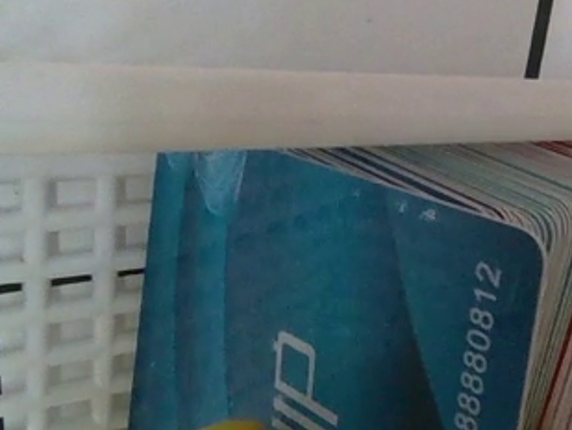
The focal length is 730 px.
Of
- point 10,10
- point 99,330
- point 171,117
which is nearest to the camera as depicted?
point 171,117

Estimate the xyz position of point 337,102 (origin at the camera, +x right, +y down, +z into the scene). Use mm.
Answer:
(6, -12, 77)

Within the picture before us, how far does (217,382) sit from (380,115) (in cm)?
4.5

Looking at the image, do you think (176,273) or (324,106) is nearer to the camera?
(324,106)

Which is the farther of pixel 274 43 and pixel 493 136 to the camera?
pixel 274 43

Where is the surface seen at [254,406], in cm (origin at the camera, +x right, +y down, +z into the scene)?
(-0.4, 2.4, 9.6)

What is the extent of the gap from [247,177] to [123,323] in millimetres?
43

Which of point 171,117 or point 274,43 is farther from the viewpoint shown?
point 274,43

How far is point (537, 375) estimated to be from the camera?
0.08m

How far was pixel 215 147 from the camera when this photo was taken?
7.4 centimetres

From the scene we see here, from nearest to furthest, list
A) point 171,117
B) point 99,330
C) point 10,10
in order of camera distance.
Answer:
point 171,117 → point 10,10 → point 99,330

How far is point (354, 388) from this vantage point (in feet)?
0.27

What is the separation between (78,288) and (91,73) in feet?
0.19

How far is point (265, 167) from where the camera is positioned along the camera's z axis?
0.09 meters

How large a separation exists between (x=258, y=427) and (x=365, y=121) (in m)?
0.04

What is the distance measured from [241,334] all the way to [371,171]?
30 millimetres

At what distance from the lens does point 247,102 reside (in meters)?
0.07

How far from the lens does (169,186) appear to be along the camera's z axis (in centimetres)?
10.8

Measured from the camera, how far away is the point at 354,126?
7.9 cm

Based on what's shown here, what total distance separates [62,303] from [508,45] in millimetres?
90

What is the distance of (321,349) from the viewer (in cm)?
8.5

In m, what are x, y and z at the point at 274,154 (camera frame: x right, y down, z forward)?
(-0.001, -0.007, 0.085)

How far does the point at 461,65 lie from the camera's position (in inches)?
5.23
